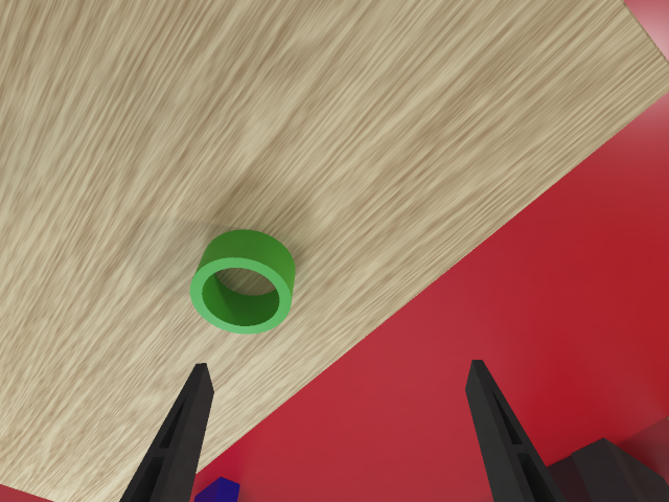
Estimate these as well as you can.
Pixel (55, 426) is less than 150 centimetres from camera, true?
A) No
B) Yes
B
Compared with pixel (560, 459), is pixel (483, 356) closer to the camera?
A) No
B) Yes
B
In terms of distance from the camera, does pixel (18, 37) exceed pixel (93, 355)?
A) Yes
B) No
B
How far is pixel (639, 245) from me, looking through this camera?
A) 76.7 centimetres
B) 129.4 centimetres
B
